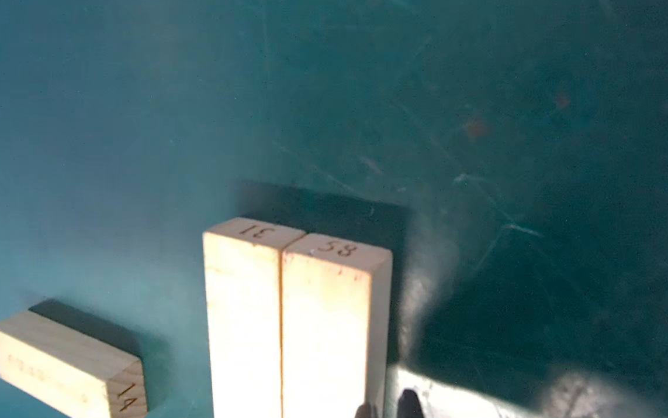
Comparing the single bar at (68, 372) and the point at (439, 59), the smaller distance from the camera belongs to the point at (439, 59).
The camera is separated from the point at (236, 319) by 0.110m.
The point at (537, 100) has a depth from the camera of 0.075m.
